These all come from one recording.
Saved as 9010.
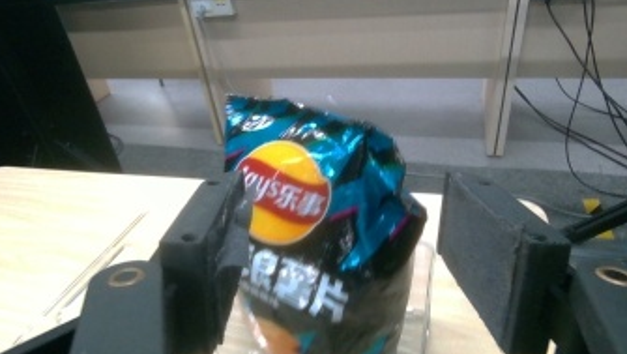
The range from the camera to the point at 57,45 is 4 feet.
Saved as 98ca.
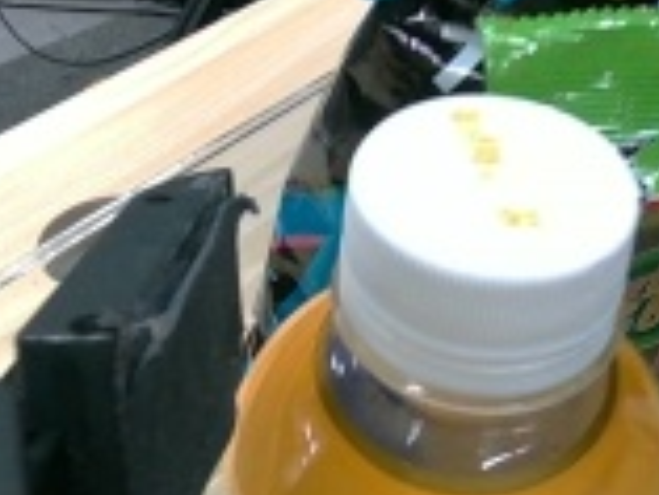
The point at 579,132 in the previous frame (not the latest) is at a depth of 6 feet.
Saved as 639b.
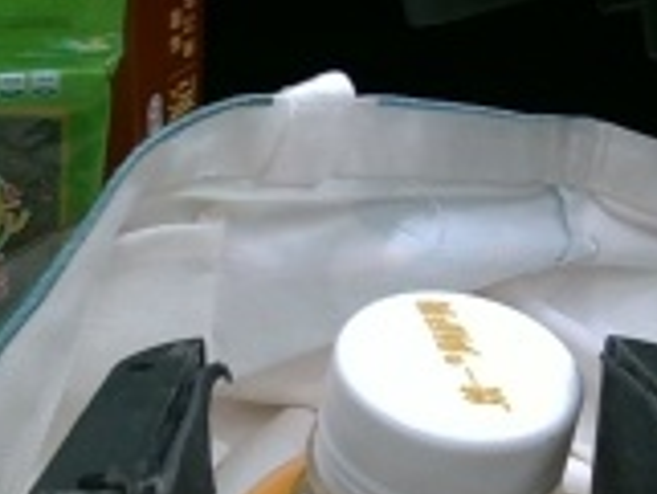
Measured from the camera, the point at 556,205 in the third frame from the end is 4 feet away.
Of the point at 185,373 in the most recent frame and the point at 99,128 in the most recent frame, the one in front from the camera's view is the point at 185,373 in the most recent frame.
